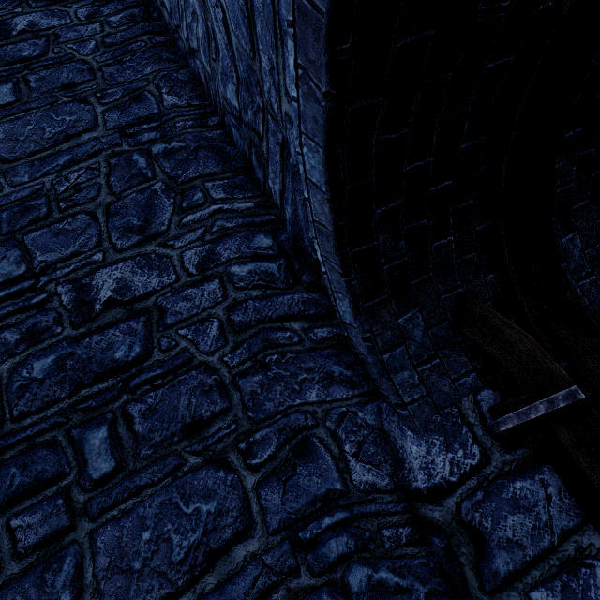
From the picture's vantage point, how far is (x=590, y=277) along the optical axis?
211 centimetres

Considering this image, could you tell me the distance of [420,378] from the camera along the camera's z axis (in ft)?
5.99

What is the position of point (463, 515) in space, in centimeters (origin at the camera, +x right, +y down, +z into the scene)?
(87, 115, 160)

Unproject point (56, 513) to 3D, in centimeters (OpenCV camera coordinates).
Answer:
(-140, 123, 173)

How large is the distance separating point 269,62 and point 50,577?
2996 millimetres

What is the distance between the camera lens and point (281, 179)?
2160 mm

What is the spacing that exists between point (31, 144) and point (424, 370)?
12.3 ft

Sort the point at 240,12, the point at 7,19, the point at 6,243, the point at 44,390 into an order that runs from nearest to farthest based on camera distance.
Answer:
the point at 240,12 < the point at 44,390 < the point at 6,243 < the point at 7,19

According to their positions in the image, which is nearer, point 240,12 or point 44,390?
point 240,12

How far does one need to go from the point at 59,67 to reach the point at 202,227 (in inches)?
99.5

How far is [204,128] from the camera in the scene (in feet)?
9.17

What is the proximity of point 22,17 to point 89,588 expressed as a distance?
537cm

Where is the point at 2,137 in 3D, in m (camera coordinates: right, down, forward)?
(-2.69, -1.47, 2.71)

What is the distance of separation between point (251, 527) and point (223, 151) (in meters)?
2.85

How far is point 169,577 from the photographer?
5.39ft

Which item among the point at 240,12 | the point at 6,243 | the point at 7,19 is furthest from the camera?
the point at 7,19

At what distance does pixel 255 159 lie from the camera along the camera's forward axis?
2.45 metres

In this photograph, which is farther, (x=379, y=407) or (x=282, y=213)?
(x=282, y=213)

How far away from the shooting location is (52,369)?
2.01 meters

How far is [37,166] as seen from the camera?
2.61 meters

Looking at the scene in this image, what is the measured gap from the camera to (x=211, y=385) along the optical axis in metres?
2.01

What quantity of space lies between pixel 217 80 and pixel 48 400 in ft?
9.04

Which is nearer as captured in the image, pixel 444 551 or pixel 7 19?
pixel 444 551
